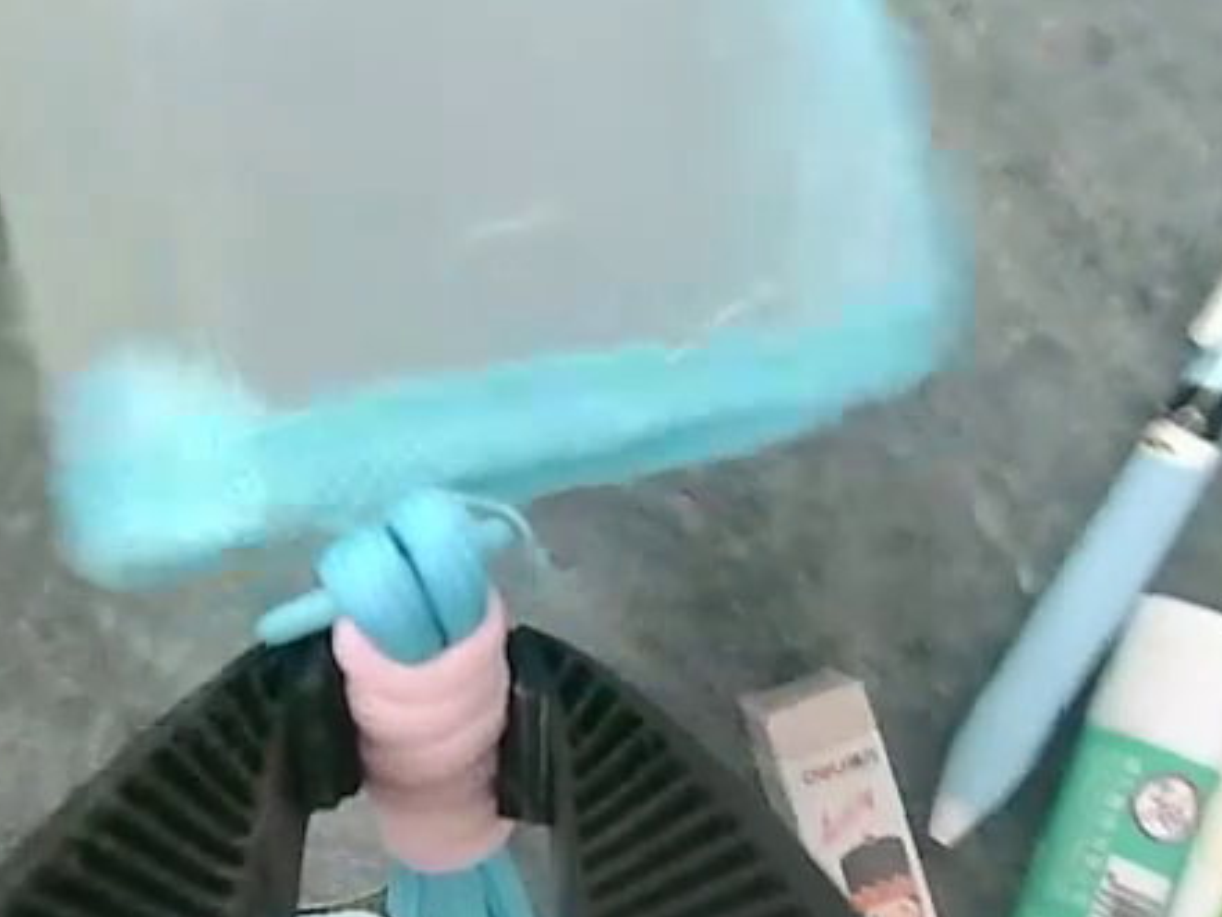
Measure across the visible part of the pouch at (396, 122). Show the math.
Physical size ≈ 15.2 cm
Endpoints: (0, 195), (899, 31)
Size in the image = √((899 - 0)² + (195 - 31)²) = 914 px
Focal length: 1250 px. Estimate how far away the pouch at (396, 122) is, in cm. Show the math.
Depth = focal length × physical size / size in the image = 1250 × 15.2 / 914 = 20.8 cm
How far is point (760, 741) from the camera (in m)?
0.192
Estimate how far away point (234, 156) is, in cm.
19.7
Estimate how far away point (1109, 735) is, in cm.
19.6
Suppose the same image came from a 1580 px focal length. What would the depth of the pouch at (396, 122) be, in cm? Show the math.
Depth = focal length × physical size / size in the image = 1580 × 15.2 / 914 = 26.3 cm
